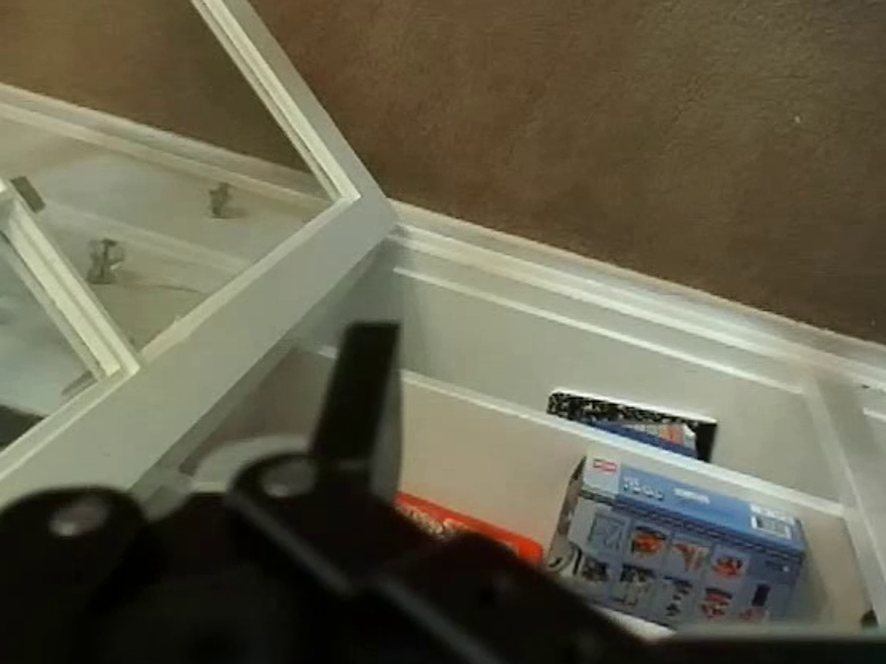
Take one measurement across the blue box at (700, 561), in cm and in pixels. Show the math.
Actual size ≈ 20.8 cm
Edges: (561, 517), (801, 593)
Apparent size = √((801 − 561)² + (593 − 517)²) = 252 px
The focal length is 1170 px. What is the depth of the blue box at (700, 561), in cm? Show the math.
Depth = focal length × actual size / apparent size = 1170 × 20.8 / 252 = 96.6 cm
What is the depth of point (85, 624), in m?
0.094
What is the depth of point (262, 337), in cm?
89.1
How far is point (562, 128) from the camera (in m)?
1.379
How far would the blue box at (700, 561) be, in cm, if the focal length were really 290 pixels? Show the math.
Depth = focal length × actual size / apparent size = 290 × 20.8 / 252 = 23.9 cm
